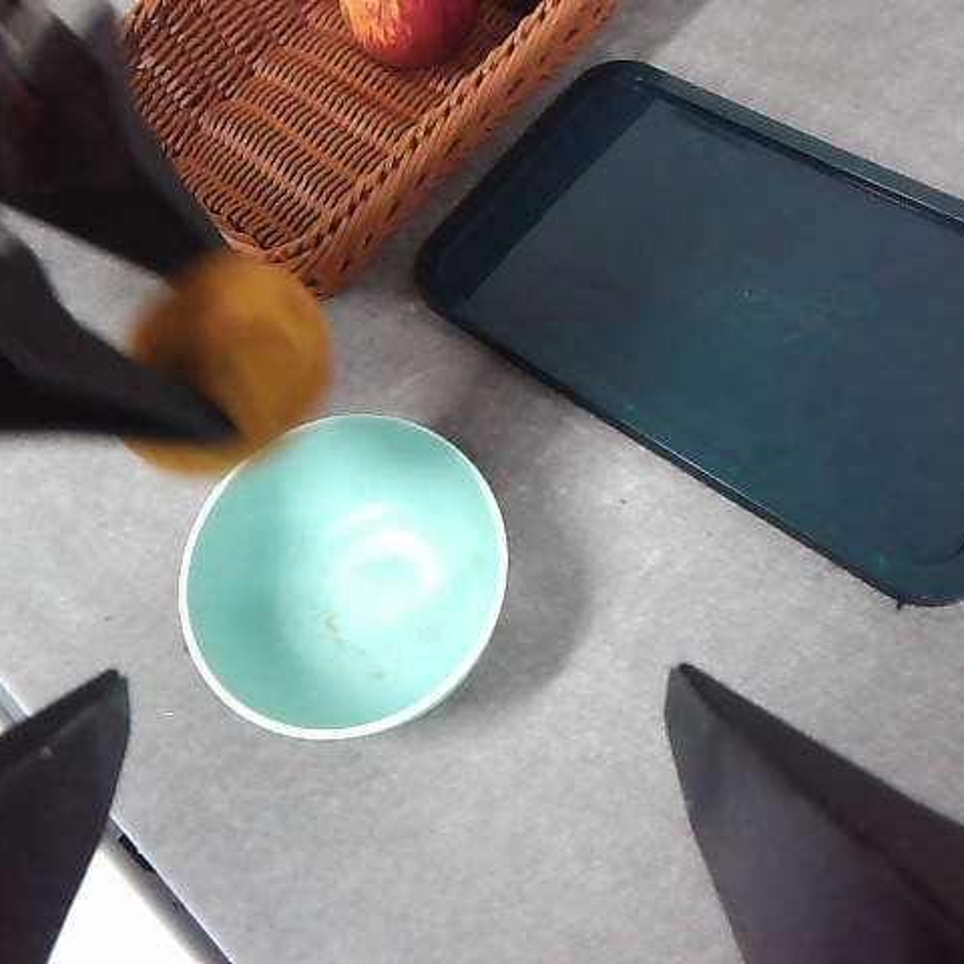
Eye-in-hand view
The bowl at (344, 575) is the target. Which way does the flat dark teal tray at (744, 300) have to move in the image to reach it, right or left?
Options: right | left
left

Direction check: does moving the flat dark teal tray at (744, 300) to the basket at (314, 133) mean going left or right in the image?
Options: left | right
left

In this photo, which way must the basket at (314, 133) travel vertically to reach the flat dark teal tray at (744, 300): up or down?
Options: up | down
down

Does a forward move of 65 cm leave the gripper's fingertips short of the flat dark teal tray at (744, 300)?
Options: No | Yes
No

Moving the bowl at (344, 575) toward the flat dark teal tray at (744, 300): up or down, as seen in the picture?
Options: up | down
up

